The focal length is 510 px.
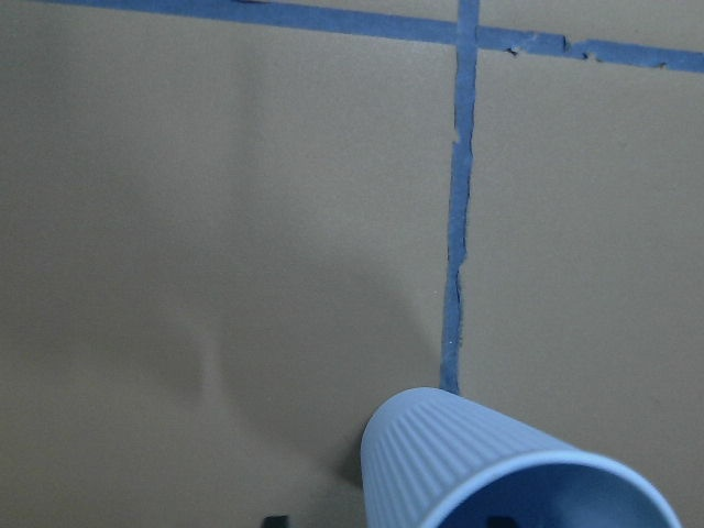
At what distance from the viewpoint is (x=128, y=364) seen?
0.208 meters

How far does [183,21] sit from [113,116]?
0.047 m

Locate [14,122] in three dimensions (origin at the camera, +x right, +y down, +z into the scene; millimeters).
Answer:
(-131, -56, 198)

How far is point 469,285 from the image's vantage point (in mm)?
232

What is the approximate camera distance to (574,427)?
243 mm

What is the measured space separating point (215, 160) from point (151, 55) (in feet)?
0.157

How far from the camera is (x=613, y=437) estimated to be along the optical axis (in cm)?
24.6

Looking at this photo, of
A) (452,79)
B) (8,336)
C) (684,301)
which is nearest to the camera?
(8,336)

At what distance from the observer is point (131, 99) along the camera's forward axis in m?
0.205

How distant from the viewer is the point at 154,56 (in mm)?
205

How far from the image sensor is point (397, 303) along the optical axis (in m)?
0.226

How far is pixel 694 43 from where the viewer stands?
0.805 feet

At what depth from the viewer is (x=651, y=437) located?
0.250 meters

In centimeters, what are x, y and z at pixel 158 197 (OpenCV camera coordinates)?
(-7.9, -2.8, 20.8)

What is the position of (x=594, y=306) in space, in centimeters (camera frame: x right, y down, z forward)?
(11.5, 1.9, 24.2)

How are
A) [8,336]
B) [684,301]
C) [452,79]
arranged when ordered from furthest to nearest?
[684,301] > [452,79] > [8,336]

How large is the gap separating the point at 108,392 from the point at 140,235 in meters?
0.065

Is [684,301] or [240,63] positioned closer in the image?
[240,63]

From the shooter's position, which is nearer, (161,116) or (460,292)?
(161,116)

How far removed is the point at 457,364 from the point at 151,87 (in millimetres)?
175

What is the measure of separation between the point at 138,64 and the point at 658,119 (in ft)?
0.773

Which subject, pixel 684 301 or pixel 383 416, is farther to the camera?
pixel 684 301

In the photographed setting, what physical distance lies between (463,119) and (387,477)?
153mm
